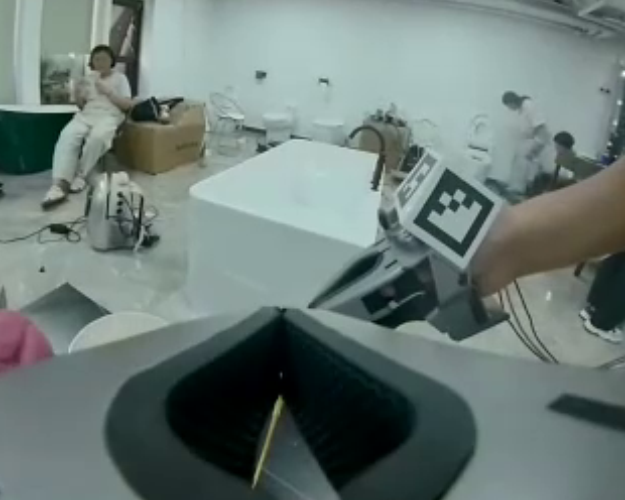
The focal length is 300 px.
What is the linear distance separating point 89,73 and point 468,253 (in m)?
2.979

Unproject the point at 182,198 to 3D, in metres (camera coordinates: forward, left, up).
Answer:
(2.280, 1.035, 0.379)

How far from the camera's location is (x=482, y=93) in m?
3.636

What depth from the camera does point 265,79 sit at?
13.928ft

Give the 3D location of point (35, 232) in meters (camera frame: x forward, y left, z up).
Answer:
(1.455, 1.668, 0.000)

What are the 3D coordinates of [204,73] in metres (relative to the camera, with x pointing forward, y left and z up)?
(4.407, 1.844, 2.970)

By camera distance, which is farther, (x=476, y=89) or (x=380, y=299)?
(x=476, y=89)

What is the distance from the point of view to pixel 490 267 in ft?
0.863

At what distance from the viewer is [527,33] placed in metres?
3.060

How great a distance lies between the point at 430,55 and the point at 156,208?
156.67 inches

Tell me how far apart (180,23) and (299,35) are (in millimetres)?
1861

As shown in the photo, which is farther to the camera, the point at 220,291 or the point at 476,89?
the point at 476,89

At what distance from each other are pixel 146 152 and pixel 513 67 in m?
4.701

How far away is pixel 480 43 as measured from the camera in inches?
130.12

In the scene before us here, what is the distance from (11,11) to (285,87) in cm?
376.5

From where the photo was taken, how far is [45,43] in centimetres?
196.5

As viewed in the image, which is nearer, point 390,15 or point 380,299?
point 380,299

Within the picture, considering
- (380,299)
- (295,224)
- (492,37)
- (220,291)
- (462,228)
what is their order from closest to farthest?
1. (462,228)
2. (380,299)
3. (295,224)
4. (220,291)
5. (492,37)

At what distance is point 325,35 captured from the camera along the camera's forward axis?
12.176 feet

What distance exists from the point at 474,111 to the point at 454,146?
0.567 meters

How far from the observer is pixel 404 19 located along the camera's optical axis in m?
3.376

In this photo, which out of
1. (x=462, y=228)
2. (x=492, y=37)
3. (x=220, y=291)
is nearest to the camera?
(x=462, y=228)

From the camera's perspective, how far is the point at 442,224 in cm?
23.6
